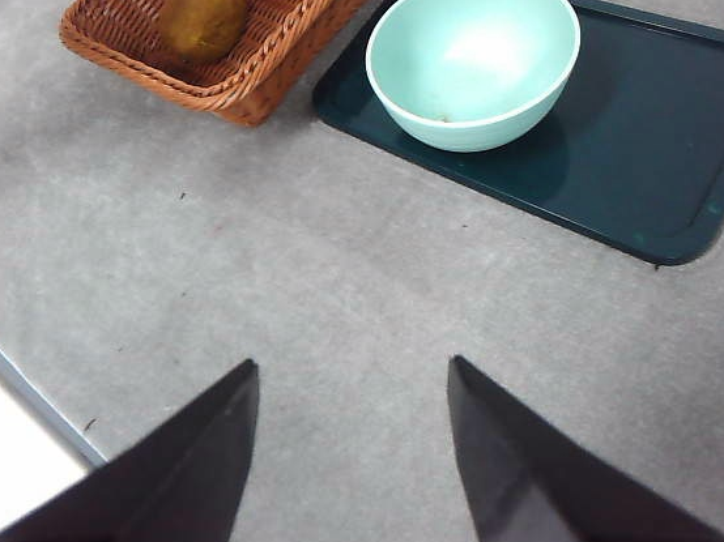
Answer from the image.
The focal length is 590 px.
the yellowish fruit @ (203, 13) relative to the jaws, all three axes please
10.4 cm to the left; 6.7 cm up; 34.1 cm forward

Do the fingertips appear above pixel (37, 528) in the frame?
yes

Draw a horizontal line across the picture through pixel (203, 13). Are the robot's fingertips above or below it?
below

